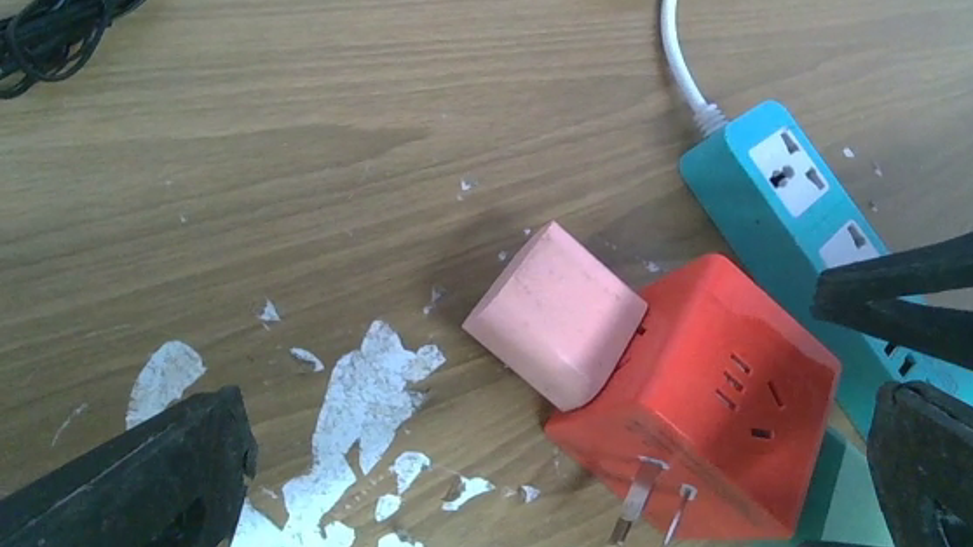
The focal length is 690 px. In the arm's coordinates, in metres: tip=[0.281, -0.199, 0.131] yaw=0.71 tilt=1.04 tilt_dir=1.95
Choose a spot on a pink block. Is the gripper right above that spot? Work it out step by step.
Pink block: pixel (555, 310)
Spot straight below the gripper: (349, 499)
Gap right in the picture: about 0.044 m
Gap up in the picture: about 0.050 m
Picture right, in the arm's axes = (cos(yaw), sin(yaw)) = (cos(0.71), sin(0.71)) = (0.758, 0.652)
Picture up, in the arm's axes = (-sin(yaw), cos(yaw)) = (-0.652, 0.758)
Move = gap right * picture right + gap up * picture up = 0.044 * (0.758, 0.652) + 0.050 * (-0.652, 0.758) = (0.001, 0.067) m
New position = tip + move = (0.281, -0.199) + (0.001, 0.067) = (0.282, -0.132) m
Length of the move = sqrt(0.001^2 + 0.067^2) = 0.067 m
Lined up (within 0.02 m)? 0.067 >= 0.02, so no
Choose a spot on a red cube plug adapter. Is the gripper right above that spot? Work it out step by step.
Red cube plug adapter: pixel (715, 396)
Spot straight below the gripper: (349, 499)
Gap right in the picture: about 0.083 m
Gap up in the picture: about 0.024 m
Picture right, in the arm's axes = (cos(yaw), sin(yaw)) = (cos(0.71), sin(0.71)) = (0.758, 0.652)
Picture up, in the arm's axes = (-sin(yaw), cos(yaw)) = (-0.652, 0.758)
Move = gap right * picture right + gap up * picture up = 0.083 * (0.758, 0.652) + 0.024 * (-0.652, 0.758) = (0.047, 0.072) m
New position = tip + move = (0.281, -0.199) + (0.047, 0.072) = (0.328, -0.127) m
Length of the move = sqrt(0.047^2 + 0.072^2) = 0.086 m
Lined up (within 0.02 m)? 0.086 >= 0.02, so no
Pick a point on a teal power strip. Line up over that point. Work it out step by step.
Teal power strip: pixel (794, 180)
Spot straight below the gripper: (349, 499)
Gap right in the picture: about 0.161 m
Gap up in the picture: about 0.126 m
Picture right, in the arm's axes = (cos(yaw), sin(yaw)) = (cos(0.71), sin(0.71)) = (0.758, 0.652)
Picture up, in the arm's axes = (-sin(yaw), cos(yaw)) = (-0.652, 0.758)
Move = gap right * picture right + gap up * picture up = 0.161 * (0.758, 0.652) + 0.126 * (-0.652, 0.758) = (0.040, 0.200) m
New position = tip + move = (0.281, -0.199) + (0.040, 0.200) = (0.321, 0.001) m
Length of the move = sqrt(0.040^2 + 0.200^2) = 0.204 m
Already lined up (within 0.02 m)? 0.204 >= 0.02, so no
